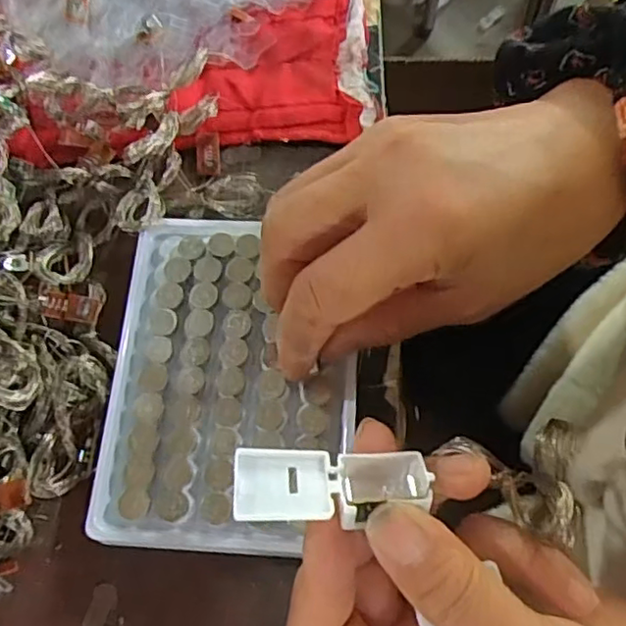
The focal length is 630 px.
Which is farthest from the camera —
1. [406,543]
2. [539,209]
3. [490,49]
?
[490,49]

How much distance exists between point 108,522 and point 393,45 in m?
1.19

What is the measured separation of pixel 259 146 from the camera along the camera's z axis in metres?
0.30

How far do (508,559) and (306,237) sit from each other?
0.379 feet

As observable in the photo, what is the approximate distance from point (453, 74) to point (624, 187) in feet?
2.26

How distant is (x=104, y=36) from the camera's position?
31.9 cm

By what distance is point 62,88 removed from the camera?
0.970ft

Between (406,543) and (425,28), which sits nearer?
(406,543)

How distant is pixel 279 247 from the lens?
0.678 feet

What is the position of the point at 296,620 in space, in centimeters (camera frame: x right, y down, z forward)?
(-0.5, 8.6, 17.7)

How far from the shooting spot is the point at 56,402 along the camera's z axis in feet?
0.81

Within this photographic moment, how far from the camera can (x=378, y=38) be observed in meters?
0.33

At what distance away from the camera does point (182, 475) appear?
0.23 metres

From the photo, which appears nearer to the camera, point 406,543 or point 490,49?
point 406,543

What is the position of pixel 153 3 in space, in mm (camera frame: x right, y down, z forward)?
(-82, -159, 323)

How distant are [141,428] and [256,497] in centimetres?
8.1

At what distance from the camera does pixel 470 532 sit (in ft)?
0.64

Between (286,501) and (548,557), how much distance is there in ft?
0.27

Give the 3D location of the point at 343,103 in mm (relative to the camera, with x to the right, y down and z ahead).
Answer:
(15, -99, 298)

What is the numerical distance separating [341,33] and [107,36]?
0.12m

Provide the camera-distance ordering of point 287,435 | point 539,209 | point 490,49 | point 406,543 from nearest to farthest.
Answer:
1. point 406,543
2. point 539,209
3. point 287,435
4. point 490,49

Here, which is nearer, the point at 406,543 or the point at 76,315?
the point at 406,543

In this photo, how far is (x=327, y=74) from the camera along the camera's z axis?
0.31m
